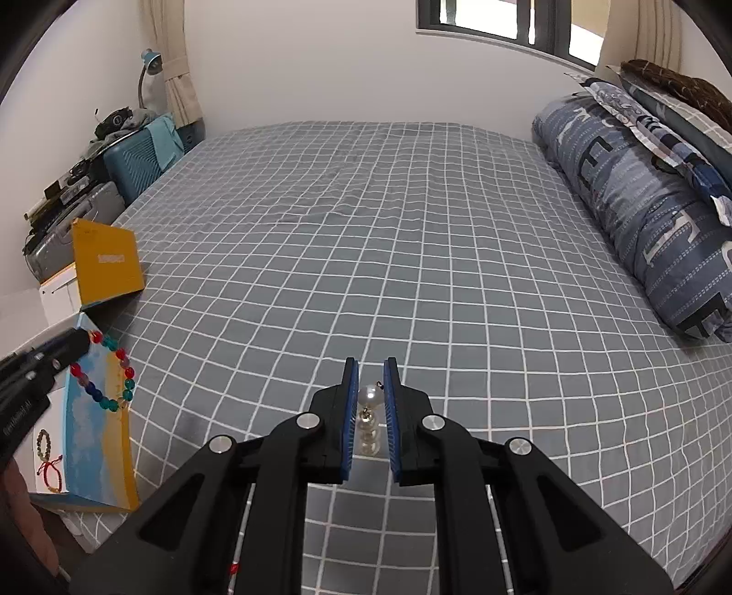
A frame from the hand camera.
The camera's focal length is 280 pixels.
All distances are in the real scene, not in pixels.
The Euclidean distance from point column 583, row 165 to point column 256, row 435 measures 87.3 cm.
distance from point column 313, row 504 to point column 352, row 269 is roughly 32.8 cm
Point column 352, row 269 has a depth from the camera of 43.4 cm.
Point column 256, row 435 sits 24.7 cm from the camera.
In camera coordinates, point column 313, row 504 has a depth of 20.3 cm.
